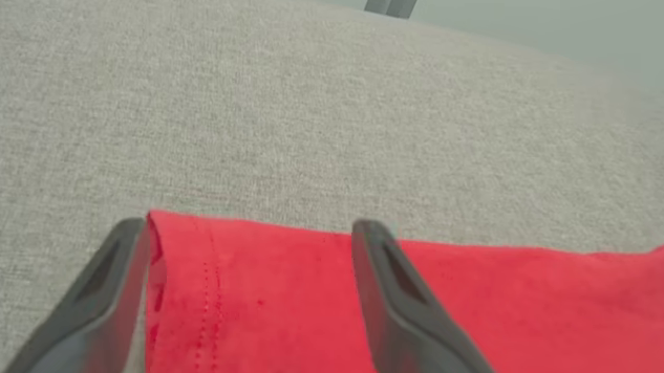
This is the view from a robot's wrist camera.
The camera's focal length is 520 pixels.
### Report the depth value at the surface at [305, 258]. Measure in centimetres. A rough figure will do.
17cm

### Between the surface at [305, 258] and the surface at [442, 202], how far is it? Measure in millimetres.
72mm

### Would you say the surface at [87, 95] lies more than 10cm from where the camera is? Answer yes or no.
yes

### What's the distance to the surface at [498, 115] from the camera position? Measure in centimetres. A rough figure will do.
29cm

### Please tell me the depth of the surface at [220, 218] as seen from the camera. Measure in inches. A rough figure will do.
7in

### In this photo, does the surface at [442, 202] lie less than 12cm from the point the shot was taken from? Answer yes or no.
no

